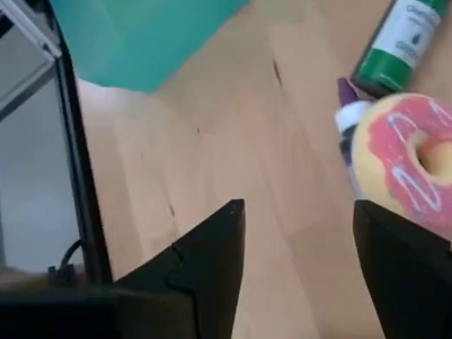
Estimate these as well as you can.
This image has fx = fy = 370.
Distance from the fingertips to the donut: 0.114 m.
